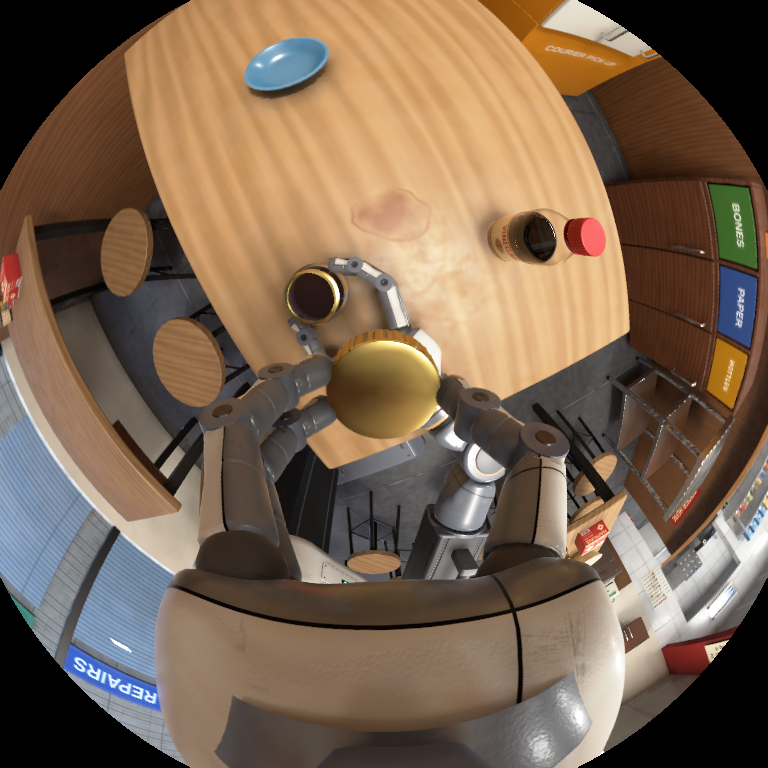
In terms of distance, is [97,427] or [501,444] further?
[97,427]

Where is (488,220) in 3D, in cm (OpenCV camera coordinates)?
(12.4, -19.3, 24.7)

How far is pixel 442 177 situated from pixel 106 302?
189.6 cm

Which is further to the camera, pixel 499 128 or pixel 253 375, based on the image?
pixel 253 375

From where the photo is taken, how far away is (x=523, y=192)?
8.90 inches

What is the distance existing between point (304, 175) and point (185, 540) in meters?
1.845

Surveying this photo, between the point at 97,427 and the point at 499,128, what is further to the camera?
the point at 97,427

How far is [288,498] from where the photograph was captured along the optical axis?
689 millimetres

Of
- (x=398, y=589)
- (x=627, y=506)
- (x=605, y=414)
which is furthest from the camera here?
(x=627, y=506)

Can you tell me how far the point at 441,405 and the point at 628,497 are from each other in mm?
3936

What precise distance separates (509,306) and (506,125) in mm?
253

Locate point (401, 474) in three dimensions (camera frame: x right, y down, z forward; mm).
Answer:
(102, 530, 1453)

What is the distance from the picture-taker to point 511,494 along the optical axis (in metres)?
0.061

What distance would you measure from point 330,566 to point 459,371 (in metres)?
0.373

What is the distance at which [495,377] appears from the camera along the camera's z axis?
1.122 ft

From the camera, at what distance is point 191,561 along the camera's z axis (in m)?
1.002

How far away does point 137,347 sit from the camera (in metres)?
1.019

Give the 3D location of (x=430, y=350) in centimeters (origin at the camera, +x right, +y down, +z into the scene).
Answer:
(4.4, -3.2, 24.3)

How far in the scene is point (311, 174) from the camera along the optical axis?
0.217 meters

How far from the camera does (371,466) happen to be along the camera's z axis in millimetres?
1064

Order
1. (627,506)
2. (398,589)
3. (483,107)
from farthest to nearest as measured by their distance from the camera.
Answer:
1. (627,506)
2. (483,107)
3. (398,589)

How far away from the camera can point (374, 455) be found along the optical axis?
1035mm

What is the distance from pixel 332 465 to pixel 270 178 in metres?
0.423
